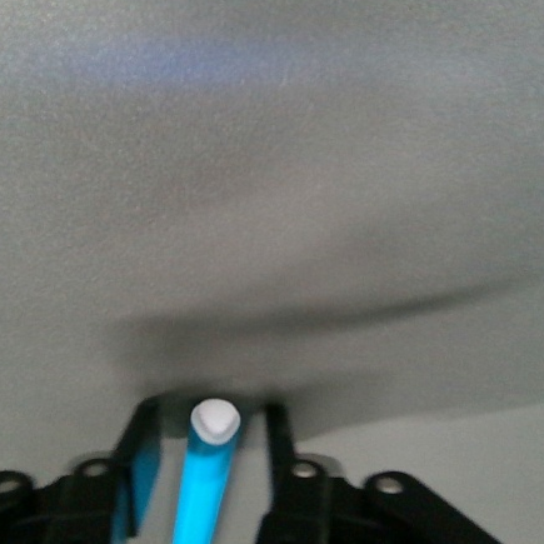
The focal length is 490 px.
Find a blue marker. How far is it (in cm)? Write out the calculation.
Pixel: (215, 417)
Edges: (181, 480), (224, 487)
Size in the image = sqrt((224 - 181)^2 + (487 - 480)^2) = 44 px
True size ≈ 1.4 cm
Depth = focal length * true size / size in the image = 490 * 1.4 / 44 = 15.6 cm
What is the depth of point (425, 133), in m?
0.097
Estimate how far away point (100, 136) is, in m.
0.099
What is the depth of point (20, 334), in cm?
13.1
